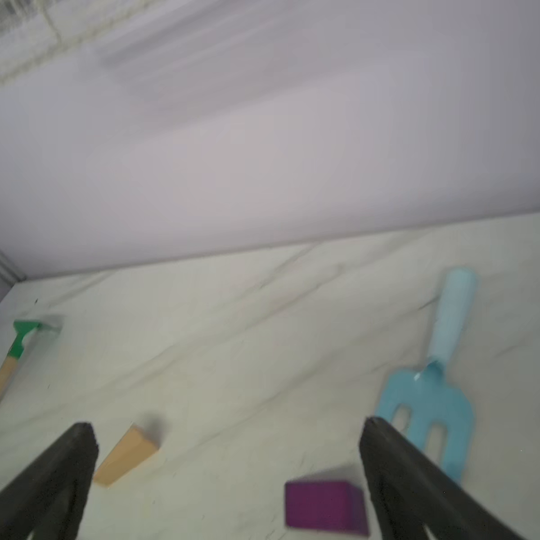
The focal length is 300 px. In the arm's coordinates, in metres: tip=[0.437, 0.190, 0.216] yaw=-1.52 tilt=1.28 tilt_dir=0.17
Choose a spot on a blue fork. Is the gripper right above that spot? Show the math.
Blue fork: pixel (434, 393)
Where the gripper would land: (329, 534)
Offset right in the image ≈ 0.109 m
Offset up in the image ≈ 0.084 m
Image right, in the arm's axes = (cos(yaw), sin(yaw)) = (cos(-1.52), sin(-1.52)) = (0.051, -0.999)
Image up, in the arm's axes = (-sin(yaw), cos(yaw)) = (0.999, 0.051)
Move = offset right × image right + offset up × image up = 0.109 × (0.051, -0.999) + 0.084 × (0.999, 0.051) = (0.089, -0.105) m
New position = tip + move = (0.437, 0.190) + (0.089, -0.105) = (0.526, 0.085) m
Length of the move = √(0.089² + (-0.105)²) = 0.138 m
Lined up (within 0.02 m)? 0.138 ≥ 0.02, so no
